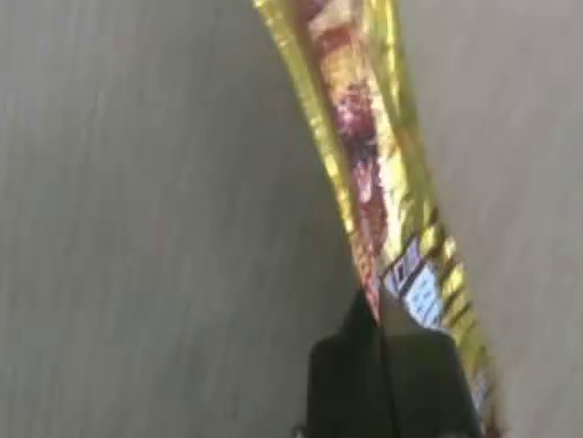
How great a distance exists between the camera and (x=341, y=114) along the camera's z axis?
0.13m

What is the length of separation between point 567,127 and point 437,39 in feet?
0.19

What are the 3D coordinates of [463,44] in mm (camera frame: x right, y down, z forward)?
(63, -48, 204)

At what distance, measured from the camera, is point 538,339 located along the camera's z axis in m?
0.18

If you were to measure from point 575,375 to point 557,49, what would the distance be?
0.326 feet

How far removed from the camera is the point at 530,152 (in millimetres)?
200

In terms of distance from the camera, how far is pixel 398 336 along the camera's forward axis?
11.5 centimetres

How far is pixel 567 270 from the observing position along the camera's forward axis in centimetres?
19.1

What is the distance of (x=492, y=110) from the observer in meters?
0.20

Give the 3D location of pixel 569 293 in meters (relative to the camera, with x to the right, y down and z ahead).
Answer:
(0.097, 0.019, 0.188)

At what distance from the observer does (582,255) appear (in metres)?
0.19

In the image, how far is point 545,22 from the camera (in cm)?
22.2

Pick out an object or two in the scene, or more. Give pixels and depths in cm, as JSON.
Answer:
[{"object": "gold-yellow wrapper", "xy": [344, 82], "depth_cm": 12.8}]
